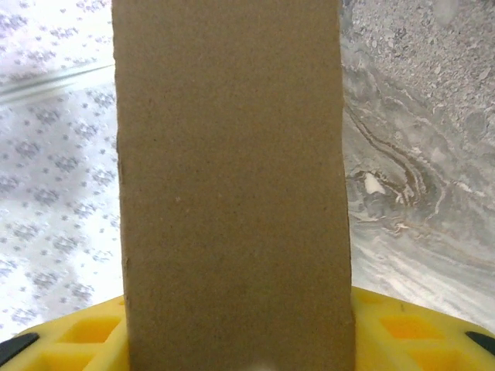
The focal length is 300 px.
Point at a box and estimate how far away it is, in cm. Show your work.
Pixel: (232, 185)
Opposite edges: (120, 190), (344, 180)
Apparent span = sqrt((344 - 120)**2 + (190 - 180)**2) = 224 px
Physical span ~ 4.8 cm
Depth = focal length * physical span / apparent span = 300 * 4.8 / 224 = 6.4 cm
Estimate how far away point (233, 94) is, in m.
0.064
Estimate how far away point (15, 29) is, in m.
0.514
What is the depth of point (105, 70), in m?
0.710
